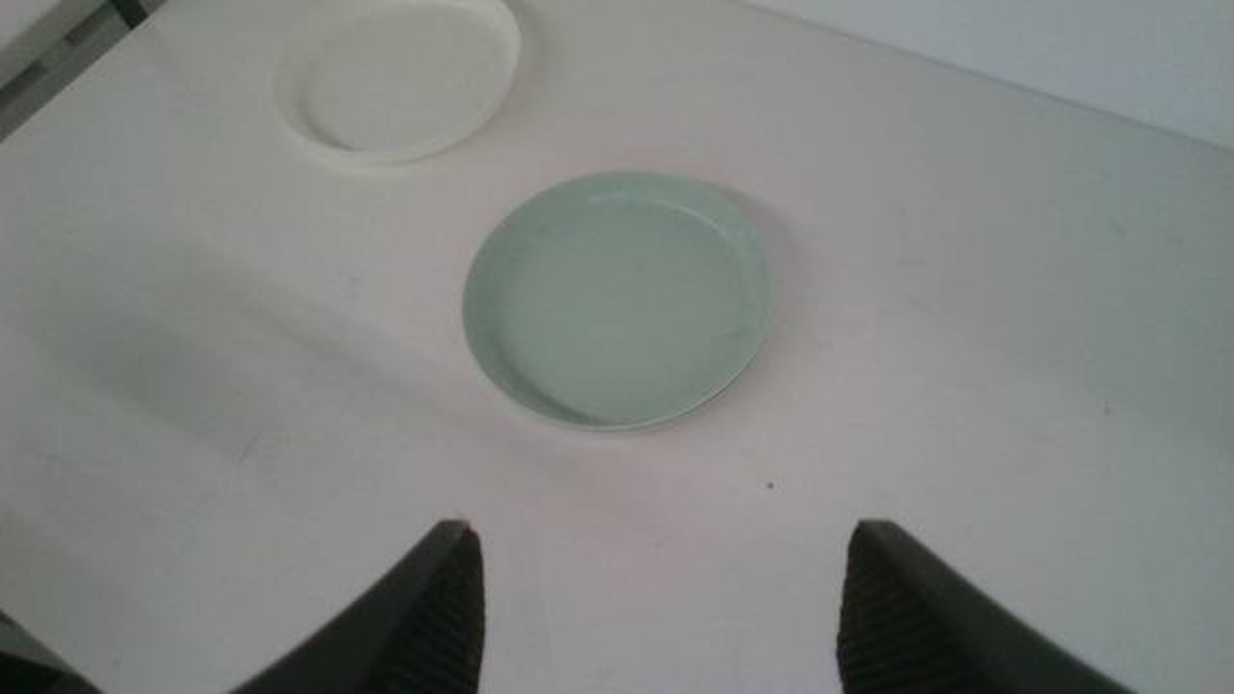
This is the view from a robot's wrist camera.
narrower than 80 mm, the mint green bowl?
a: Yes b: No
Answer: b
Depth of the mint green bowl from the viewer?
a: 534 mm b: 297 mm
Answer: a
